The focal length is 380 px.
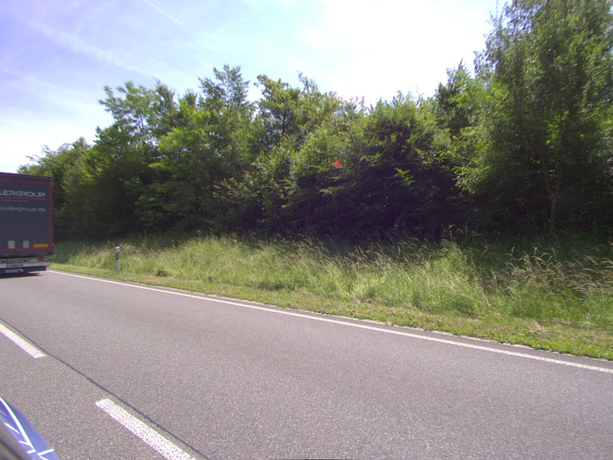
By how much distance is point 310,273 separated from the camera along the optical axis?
1094 centimetres

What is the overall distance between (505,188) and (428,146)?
3.12 metres

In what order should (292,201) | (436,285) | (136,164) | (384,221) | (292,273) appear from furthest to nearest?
(136,164) > (292,201) > (384,221) > (292,273) > (436,285)

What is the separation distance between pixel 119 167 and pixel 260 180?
1628 cm

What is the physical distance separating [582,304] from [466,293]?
6.23 ft

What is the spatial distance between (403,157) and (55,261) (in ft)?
44.3

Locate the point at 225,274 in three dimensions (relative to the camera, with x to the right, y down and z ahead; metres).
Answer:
(-2.97, 1.58, 14.17)

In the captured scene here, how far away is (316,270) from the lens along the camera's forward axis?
1120cm

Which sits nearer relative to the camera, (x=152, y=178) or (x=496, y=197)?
(x=496, y=197)

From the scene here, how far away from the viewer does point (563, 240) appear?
396 inches

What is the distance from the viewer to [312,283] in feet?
34.7

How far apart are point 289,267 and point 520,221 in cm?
726

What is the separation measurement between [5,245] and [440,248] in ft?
48.0

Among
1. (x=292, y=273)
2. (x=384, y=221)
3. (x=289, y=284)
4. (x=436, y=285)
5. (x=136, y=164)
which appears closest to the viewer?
(x=436, y=285)

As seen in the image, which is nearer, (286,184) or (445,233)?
(445,233)

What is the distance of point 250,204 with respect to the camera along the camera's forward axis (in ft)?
69.7

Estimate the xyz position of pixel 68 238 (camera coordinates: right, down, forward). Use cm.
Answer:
(-912, 32, 1494)

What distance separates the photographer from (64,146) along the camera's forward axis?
4850 centimetres

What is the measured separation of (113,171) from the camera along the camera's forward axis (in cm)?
2927

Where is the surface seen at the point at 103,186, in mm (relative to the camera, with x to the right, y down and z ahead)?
(-17566, -3627, 33679)

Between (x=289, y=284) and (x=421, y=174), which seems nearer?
(x=289, y=284)

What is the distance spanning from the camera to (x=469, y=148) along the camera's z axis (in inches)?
553

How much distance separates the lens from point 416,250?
12124 millimetres
